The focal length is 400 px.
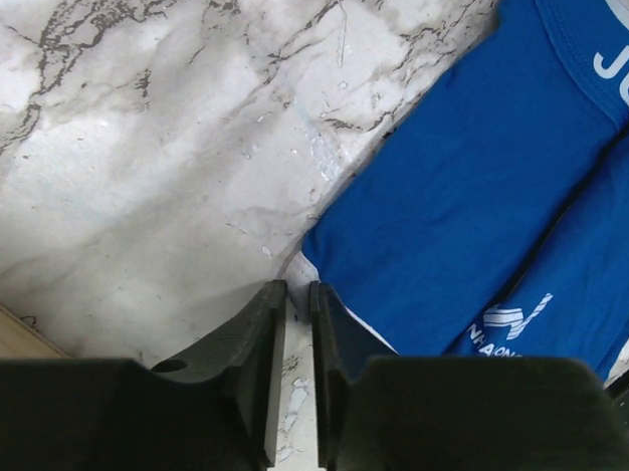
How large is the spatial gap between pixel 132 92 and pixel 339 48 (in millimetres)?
68

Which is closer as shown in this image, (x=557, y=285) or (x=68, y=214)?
(x=68, y=214)

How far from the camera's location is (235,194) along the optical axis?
5.38 inches

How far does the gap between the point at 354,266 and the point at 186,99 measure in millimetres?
85

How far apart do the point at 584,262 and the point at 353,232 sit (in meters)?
0.116

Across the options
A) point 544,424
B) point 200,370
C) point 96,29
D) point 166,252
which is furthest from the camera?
point 166,252

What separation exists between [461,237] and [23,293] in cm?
16.3

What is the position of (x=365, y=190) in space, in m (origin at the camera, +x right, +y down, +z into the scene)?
(0.019, -0.017, 0.149)

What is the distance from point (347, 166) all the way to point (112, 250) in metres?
0.086

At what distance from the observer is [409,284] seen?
0.166 metres

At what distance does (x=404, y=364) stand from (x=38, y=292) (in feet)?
0.440

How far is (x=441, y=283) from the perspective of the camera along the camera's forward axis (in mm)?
172

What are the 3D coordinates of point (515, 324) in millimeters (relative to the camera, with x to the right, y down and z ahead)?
(93, 41, 180)

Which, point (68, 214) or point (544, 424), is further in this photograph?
point (68, 214)

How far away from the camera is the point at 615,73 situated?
0.542 feet

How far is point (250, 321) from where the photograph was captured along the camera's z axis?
0.325 ft

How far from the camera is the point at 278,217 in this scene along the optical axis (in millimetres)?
144

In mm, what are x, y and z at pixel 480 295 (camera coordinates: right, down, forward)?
(77, 28, 181)

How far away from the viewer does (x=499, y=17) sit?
14.6cm

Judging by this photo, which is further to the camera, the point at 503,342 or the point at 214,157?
the point at 503,342

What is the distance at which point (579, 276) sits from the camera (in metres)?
0.185

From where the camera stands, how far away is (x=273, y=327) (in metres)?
0.105

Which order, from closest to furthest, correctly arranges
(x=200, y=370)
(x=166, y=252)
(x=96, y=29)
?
(x=200, y=370) → (x=96, y=29) → (x=166, y=252)
